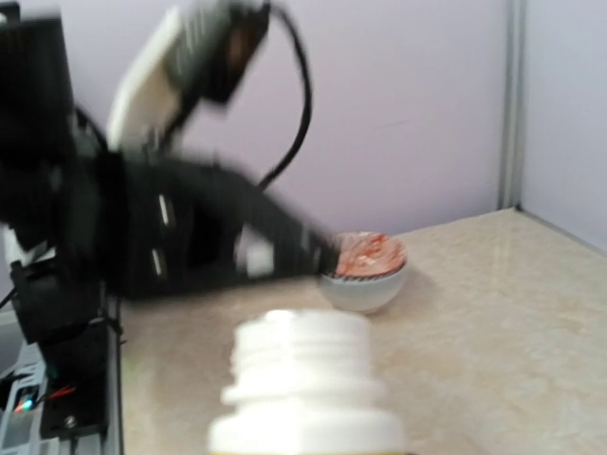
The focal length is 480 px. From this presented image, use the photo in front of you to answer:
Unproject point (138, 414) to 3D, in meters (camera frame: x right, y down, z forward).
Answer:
(-0.162, 0.189, 0.458)

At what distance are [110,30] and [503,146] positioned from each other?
0.711 meters

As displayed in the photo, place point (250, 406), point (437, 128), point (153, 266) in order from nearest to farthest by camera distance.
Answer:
point (250, 406), point (153, 266), point (437, 128)

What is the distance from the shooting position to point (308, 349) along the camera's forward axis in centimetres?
7.2

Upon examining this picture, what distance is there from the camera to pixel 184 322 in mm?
610

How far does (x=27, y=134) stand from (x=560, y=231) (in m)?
0.802

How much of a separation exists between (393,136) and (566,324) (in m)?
0.412

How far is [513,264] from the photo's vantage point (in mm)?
678

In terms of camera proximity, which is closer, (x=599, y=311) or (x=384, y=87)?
(x=599, y=311)

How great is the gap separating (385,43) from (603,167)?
0.401 m

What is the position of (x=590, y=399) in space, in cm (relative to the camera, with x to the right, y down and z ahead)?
(28.7, 16.9, 41.8)

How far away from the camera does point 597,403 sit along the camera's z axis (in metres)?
0.412

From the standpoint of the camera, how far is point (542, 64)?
0.770 metres

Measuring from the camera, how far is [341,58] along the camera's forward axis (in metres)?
0.717

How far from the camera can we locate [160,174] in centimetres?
19.0

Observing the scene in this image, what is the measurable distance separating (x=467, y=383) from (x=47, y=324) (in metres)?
0.422

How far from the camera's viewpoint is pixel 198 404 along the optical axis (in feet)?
1.544

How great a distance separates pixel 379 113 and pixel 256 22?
1.942 ft

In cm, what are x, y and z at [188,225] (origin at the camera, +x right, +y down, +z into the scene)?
(-4.6, -0.1, 19.8)

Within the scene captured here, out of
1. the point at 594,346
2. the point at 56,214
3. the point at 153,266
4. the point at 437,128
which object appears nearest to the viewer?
the point at 153,266

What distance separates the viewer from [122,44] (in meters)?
0.608

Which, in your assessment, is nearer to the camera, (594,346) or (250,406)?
(250,406)

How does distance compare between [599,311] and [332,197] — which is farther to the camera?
[332,197]
